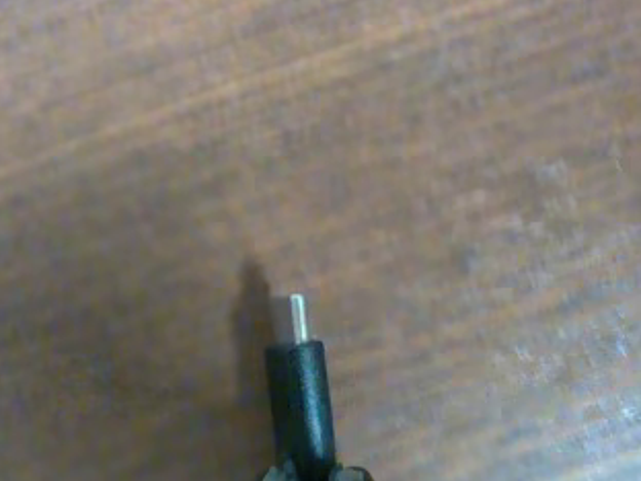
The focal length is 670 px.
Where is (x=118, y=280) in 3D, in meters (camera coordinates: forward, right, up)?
(0.105, -0.032, -0.006)

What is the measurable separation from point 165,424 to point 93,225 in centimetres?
3.4

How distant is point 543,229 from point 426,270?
20 millimetres

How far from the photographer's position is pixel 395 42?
112mm

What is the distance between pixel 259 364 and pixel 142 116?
4.5 centimetres

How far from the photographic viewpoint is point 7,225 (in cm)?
10.7

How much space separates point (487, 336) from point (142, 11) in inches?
3.06

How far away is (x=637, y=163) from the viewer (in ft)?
0.36

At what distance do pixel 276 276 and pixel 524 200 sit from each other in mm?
42

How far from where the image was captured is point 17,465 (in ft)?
0.33

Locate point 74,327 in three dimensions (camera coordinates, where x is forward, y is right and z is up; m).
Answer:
(0.104, -0.039, -0.014)

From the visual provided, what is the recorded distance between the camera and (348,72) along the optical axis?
111 mm

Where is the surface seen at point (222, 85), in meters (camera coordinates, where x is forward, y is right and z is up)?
(0.110, -0.016, 0.025)

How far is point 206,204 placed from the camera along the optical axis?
0.352ft

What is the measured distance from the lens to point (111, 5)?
11.2 centimetres

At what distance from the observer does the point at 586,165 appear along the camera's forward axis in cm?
10.9

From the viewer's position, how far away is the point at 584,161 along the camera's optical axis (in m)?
0.11
